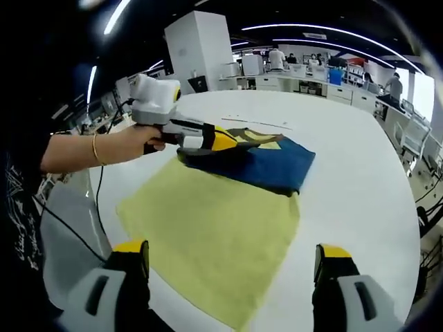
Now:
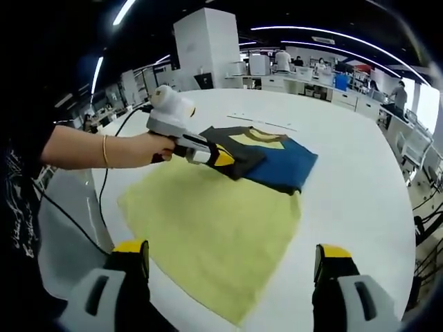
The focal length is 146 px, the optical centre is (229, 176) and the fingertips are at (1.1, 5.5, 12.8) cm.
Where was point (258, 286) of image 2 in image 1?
[259, 291]
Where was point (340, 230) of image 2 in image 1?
[340, 229]
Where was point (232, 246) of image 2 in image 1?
[231, 251]
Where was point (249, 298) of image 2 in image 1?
[250, 304]
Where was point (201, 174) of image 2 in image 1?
[199, 180]
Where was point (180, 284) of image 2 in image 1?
[179, 291]
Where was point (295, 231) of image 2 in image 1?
[294, 233]
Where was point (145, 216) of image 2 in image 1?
[143, 224]
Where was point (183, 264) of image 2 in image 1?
[182, 271]
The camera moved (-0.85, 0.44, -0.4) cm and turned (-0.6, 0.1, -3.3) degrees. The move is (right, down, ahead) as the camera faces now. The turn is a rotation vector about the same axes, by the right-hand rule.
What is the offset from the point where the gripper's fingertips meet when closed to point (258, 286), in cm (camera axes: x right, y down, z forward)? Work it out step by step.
Same point in image 1: (259, 291)
Lens distortion: too large to triangulate
Estimated depth ≈ 14.7 cm
Right of the camera ≈ 3.8 cm
Down from the camera ≈ 14.3 cm
Offset = (right, down, depth) - fingertips = (3.8, 14.3, 14.7) - (1.1, 5.5, 12.8) = (2.7, 8.8, 1.9) cm
Between the fingers? no
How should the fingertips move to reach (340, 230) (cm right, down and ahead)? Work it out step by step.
Same point in image 1: (340, 229)
Lens distortion: too large to triangulate
Estimated depth ≈ 17.9 cm
Right of the camera ≈ 18.7 cm
Down from the camera ≈ 9.2 cm
Offset = (right, down, depth) - fingertips = (18.7, 9.2, 17.9) - (1.1, 5.5, 12.8) = (17.6, 3.7, 5.1) cm
Between the fingers? no
